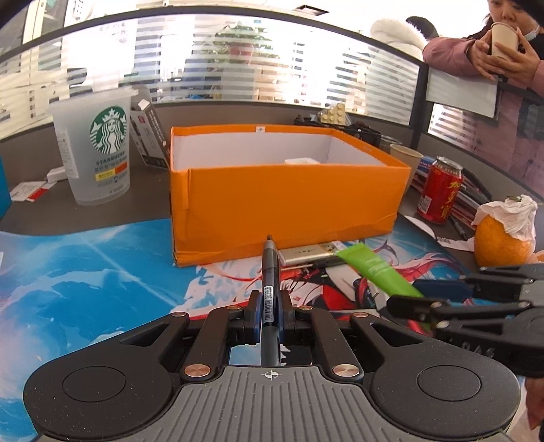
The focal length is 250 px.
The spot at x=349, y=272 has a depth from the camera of 27.1 cm.
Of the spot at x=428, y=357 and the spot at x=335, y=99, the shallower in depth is the spot at x=428, y=357.
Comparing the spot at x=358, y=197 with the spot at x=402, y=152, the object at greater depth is the spot at x=402, y=152.
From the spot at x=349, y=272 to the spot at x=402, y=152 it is 32.7 cm.
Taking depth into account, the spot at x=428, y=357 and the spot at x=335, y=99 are 63.1 cm apart.
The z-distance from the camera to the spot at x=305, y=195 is 25.0 cm.
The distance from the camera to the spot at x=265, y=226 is 25.4 cm.
